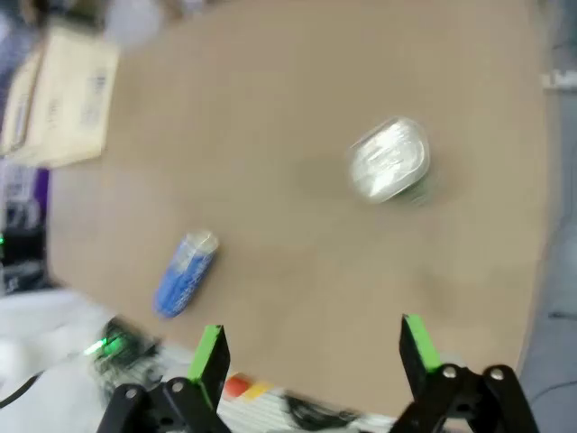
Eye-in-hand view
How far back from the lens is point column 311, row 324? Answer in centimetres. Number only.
39.8

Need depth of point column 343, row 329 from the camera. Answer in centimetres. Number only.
37.7

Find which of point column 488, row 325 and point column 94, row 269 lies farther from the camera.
point column 94, row 269

